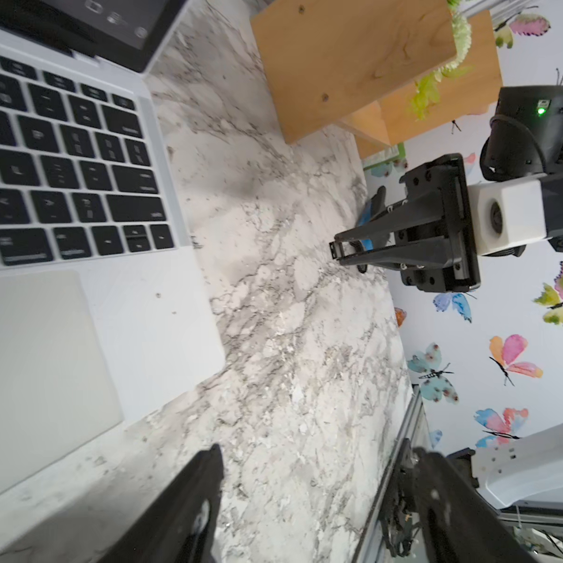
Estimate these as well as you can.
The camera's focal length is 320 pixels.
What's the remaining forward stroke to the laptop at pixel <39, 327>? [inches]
About 3 inches
